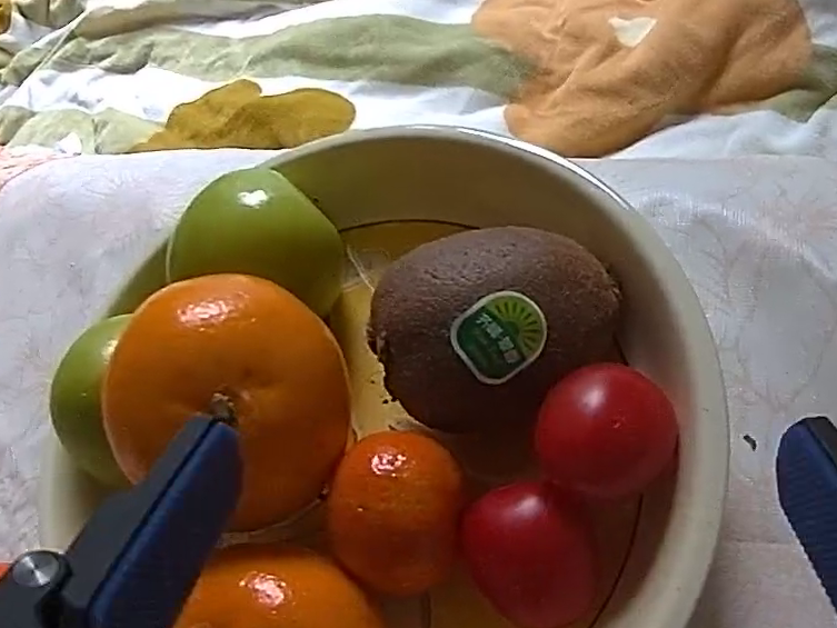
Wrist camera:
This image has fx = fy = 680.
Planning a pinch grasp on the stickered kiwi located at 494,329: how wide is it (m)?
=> Around 0.060 m, I'd say.
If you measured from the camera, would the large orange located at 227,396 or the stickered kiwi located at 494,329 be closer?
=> Pretty sure it's the large orange.
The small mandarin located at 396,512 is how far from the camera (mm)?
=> 135 mm.
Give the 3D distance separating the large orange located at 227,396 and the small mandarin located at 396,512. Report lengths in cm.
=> About 4.3 cm apart.
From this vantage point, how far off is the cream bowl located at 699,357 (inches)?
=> Estimated at 5.8 in.
